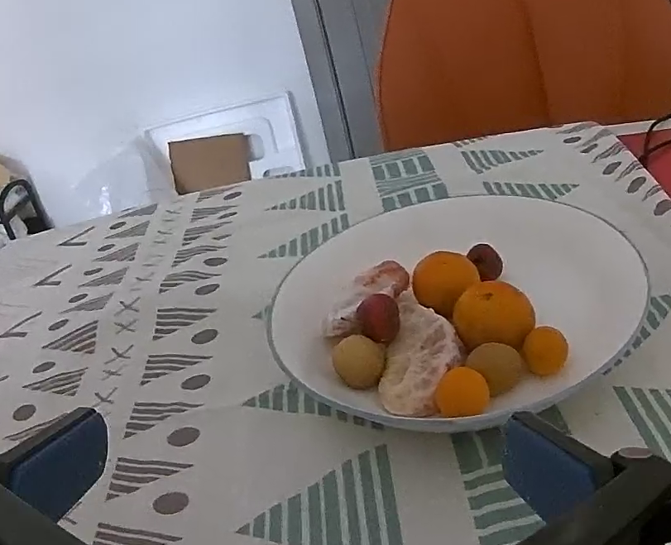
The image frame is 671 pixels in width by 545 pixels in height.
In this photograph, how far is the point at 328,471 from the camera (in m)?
0.279

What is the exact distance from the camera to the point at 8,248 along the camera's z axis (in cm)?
64.7

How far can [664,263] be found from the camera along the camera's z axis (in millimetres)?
340

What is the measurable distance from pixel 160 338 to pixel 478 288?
0.722 feet

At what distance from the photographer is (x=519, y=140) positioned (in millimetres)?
572

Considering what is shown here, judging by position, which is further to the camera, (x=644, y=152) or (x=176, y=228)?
(x=176, y=228)

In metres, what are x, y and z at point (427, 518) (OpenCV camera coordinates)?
(0.040, 0.104, 0.246)

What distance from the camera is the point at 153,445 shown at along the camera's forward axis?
1.050 feet

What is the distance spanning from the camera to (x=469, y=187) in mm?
495

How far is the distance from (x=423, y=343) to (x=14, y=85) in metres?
1.884

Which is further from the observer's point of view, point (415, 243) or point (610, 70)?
point (610, 70)

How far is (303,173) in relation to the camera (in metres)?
0.609

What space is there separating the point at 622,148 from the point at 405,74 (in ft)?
1.144

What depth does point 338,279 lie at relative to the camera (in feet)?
1.238

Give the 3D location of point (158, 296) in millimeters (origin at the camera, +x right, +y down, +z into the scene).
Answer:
(-130, 18, 443)

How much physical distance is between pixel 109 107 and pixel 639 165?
1.684m

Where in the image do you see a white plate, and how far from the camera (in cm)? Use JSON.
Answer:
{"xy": [606, 250], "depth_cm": 32.7}

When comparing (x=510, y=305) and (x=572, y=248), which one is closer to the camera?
(x=510, y=305)
